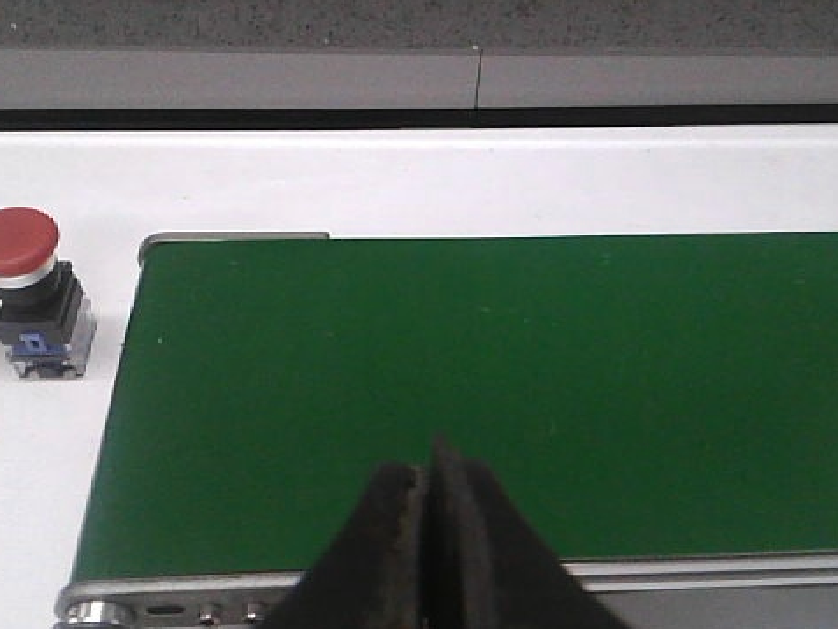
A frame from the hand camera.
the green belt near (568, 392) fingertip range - 8.4 in
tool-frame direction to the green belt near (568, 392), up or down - down
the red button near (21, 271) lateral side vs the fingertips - left
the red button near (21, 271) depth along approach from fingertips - 9.4 in
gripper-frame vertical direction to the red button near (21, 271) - down
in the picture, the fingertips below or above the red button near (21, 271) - below
